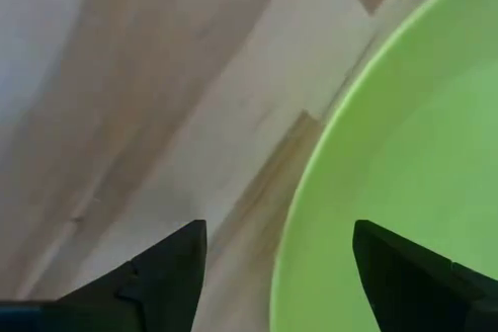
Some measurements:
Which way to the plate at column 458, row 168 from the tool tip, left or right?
right
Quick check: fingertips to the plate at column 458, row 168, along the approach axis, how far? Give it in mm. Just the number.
35
